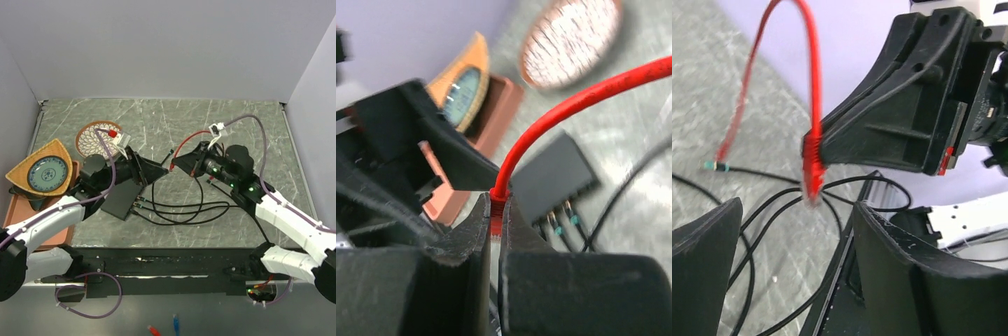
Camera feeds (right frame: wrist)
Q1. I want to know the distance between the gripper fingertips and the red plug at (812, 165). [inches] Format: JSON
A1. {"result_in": 1}

